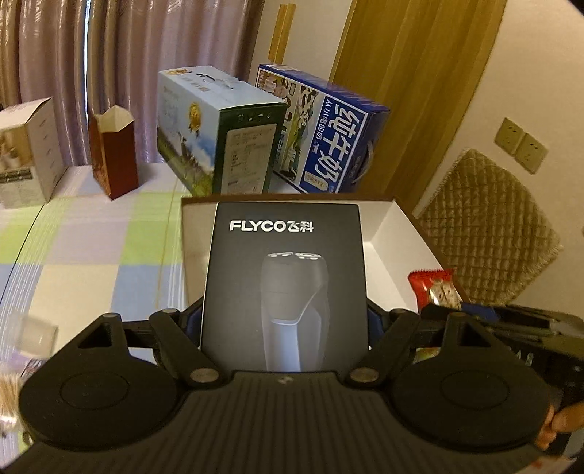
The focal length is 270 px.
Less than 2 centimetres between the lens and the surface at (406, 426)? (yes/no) No.
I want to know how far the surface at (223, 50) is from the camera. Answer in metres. 1.062 metres.
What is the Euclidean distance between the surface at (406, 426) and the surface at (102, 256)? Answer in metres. 0.447 metres.
